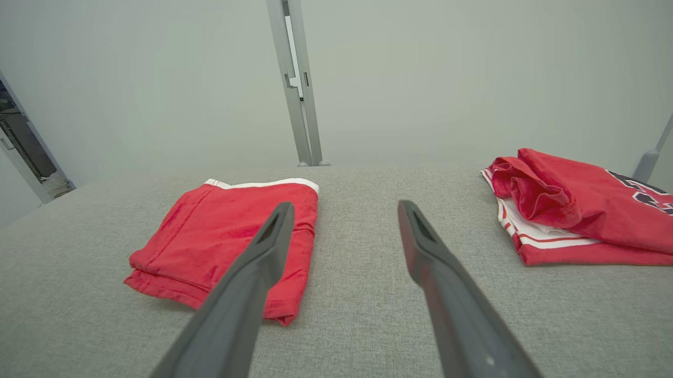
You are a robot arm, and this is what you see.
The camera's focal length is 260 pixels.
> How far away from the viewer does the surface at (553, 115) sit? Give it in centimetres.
66.8 cm
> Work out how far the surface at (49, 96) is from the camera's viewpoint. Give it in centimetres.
82.1 cm
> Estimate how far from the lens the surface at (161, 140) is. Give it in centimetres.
86.1 cm
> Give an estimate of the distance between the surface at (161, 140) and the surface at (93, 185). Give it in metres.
0.357 m
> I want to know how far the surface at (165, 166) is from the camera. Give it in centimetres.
91.0 cm
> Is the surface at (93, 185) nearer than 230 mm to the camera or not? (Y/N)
N
